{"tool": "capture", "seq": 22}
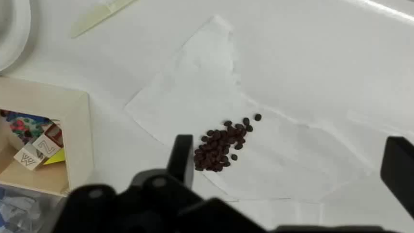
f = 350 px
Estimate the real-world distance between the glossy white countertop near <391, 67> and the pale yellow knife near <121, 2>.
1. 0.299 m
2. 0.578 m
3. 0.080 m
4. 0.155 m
1. 0.299 m
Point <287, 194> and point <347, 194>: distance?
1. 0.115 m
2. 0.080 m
2. 0.080 m
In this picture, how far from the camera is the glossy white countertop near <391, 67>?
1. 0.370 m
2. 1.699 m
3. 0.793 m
1. 0.370 m
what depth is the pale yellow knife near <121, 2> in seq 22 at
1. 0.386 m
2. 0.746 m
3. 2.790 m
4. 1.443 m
1. 0.386 m
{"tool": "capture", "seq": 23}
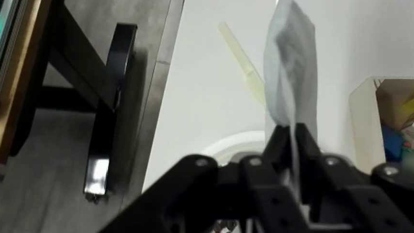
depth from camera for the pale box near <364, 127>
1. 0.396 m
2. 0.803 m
1. 0.396 m
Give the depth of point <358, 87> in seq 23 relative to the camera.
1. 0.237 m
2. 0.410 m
2. 0.410 m
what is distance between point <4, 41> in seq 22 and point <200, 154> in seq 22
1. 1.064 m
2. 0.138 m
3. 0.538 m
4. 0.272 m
4. 0.272 m
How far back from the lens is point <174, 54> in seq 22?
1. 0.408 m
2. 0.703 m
1. 0.408 m
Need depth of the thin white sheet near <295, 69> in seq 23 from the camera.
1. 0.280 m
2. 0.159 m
2. 0.159 m
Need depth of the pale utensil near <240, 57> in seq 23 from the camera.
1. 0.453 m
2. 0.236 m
1. 0.453 m
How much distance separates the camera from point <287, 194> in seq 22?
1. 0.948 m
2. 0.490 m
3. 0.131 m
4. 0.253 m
2. 0.490 m
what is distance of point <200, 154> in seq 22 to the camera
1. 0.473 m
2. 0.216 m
1. 0.473 m
